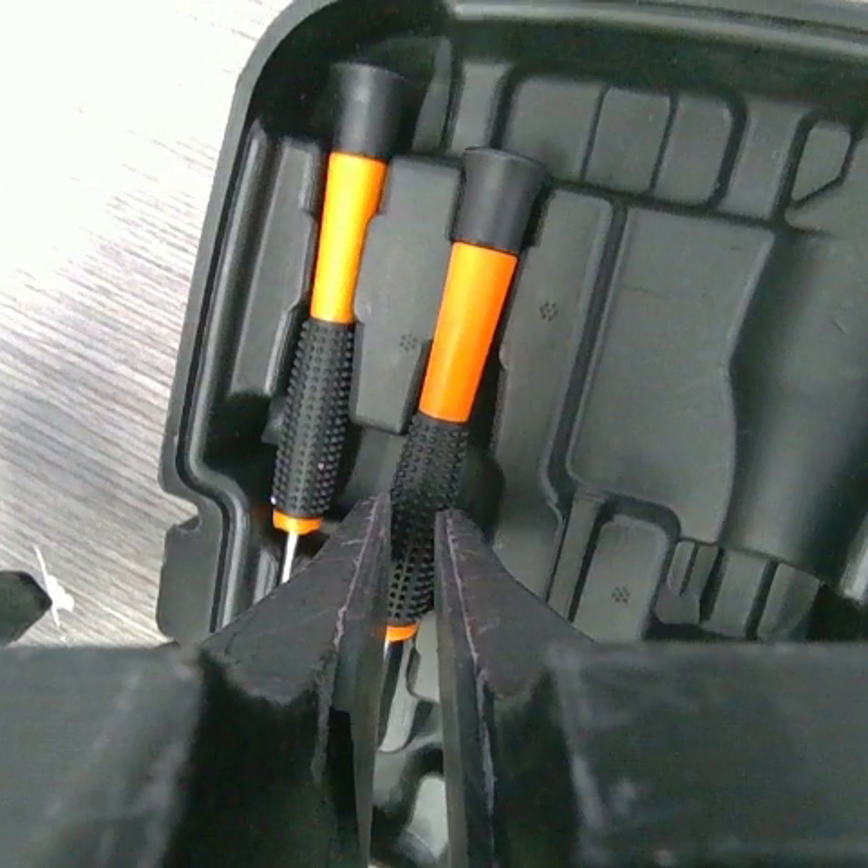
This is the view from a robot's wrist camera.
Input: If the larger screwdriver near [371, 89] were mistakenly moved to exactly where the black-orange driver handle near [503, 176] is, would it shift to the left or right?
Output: Right
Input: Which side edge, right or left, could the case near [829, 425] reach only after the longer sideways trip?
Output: Left
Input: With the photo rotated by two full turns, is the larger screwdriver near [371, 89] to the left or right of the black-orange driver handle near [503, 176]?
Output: Left
